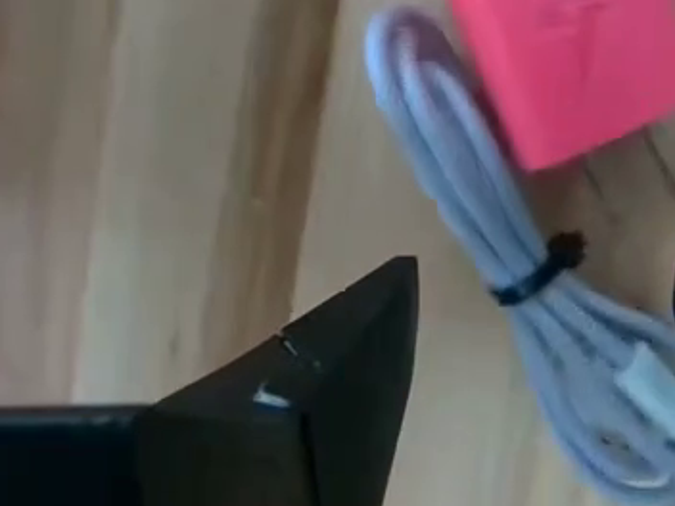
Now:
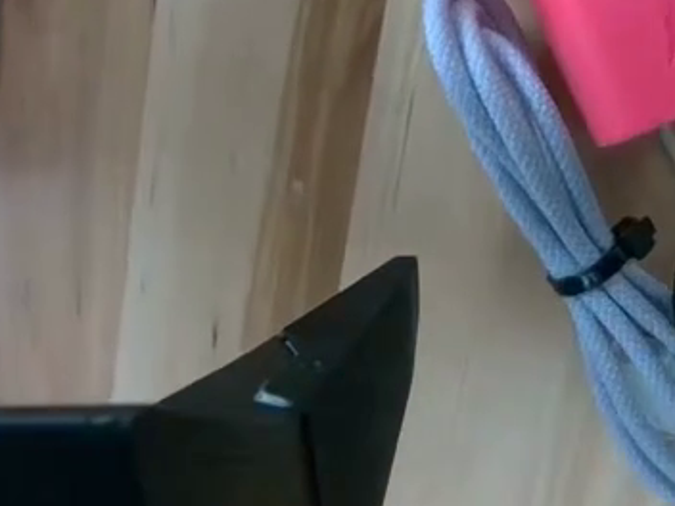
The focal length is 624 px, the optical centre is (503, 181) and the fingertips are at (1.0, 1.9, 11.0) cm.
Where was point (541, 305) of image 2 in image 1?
[481, 314]
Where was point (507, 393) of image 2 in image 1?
[452, 397]
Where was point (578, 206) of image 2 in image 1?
[513, 223]
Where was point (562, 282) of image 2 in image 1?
[500, 292]
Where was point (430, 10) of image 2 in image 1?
[372, 45]
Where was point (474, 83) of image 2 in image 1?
[412, 112]
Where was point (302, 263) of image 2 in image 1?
[258, 277]
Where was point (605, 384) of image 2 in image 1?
[543, 386]
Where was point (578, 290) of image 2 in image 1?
[514, 299]
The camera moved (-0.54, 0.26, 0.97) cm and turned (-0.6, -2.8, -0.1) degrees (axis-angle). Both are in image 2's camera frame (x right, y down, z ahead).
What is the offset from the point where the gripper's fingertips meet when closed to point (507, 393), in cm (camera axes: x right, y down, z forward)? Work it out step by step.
In image 1: (452, 397)
Lens distortion: small
Corrected for the turn = (452, 397) rotated by (0.6, 2.8, 0.1) degrees = (482, 389)
Parallax in x = 482 - 507 = -25 px
Pixels from centre = 482 - 503 = -21 px
Depth = (focal length * move right - pixels from centre * move ahead) / parallax = (624 * (-0.54) - (-21) * 0.97) / (-25) = (-336.96 - (-20.37)) / (-25) = -316.59 / (-25) = 12.7 cm
Right of the camera = (x - centre x) * depth / focal length = (507 - 503) * 12.7 / 624 = 0.1 cm
Down from the camera = (y - centre y) * depth / focal length = (393 - 181) * 12.7 / 624 = 4.3 cm
From the fingertips = (right, down, depth) - fingertips = (0.1, 4.3, 12.7) - (1.0, 1.9, 11.0) = (-0.9, 2.4, 1.7) cm
Between the fingers? no
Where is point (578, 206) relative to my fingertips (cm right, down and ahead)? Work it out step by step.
In image 1: (513, 223)
Lens distortion: small
Corrected for the turn = (513, 223) rotated by (0.6, 2.8, 0.1) degrees = (543, 217)
Parallax in x = 543 - 578 = -35 px
Pixels from centre = 543 - 503 = 40 px
Depth = (focal length * move right - pixels from centre * move ahead) / parallax = (624 * (-0.54) - 40 * 0.97) / (-35) = (-336.96 - 38.8) / (-35) = -375.76 / (-35) = 10.7 cm
Right of the camera = (x - centre x) * depth / focal length = (578 - 503) * 10.7 / 624 = 1.3 cm
Down from the camera = (y - centre y) * depth / focal length = (206 - 181) * 10.7 / 624 = 0.4 cm
From the fingertips = (right, down, depth) - fingertips = (1.3, 0.4, 10.7) - (1.0, 1.9, 11.0) = (0.3, -1.5, -0.3) cm
Between the fingers? maybe
